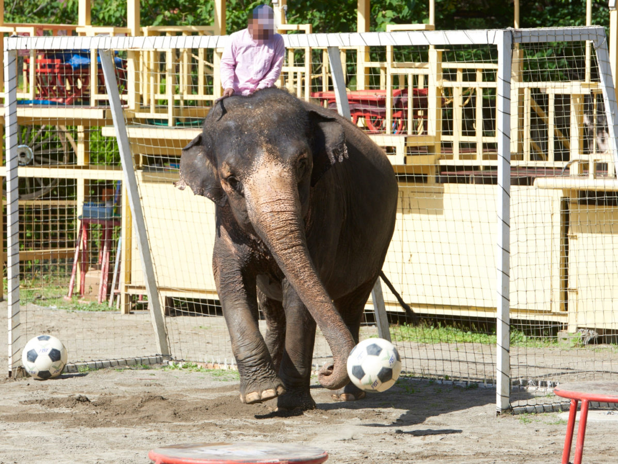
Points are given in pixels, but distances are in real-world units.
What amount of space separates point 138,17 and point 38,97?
12.4ft

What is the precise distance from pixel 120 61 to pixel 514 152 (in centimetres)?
1209

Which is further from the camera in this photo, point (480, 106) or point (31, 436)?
point (480, 106)

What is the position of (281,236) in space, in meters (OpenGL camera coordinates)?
(-0.17, -0.03, -12.51)

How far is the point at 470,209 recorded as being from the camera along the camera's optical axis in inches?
908

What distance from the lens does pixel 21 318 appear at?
84.5ft

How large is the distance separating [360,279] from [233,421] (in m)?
2.06

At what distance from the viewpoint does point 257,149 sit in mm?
12905

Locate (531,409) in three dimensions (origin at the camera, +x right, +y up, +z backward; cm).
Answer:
(166, -132, -1517)

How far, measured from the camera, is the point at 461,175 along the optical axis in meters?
22.7

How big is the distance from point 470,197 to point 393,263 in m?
1.39

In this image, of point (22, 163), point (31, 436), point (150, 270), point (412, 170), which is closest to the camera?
point (31, 436)

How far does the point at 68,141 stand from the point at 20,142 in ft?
2.90

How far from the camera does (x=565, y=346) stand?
22.0m

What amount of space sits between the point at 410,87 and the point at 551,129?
1.91 m

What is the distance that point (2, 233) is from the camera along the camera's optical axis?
1143 inches

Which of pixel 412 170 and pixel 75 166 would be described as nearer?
pixel 412 170

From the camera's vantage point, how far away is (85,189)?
1163 inches

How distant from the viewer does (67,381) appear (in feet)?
58.3

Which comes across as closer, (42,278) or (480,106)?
(480,106)

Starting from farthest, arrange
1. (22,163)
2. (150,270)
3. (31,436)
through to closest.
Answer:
(22,163)
(150,270)
(31,436)

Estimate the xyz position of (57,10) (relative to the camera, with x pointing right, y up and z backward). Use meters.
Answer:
(-5.54, 4.88, -45.00)

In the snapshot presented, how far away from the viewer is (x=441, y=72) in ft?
74.0
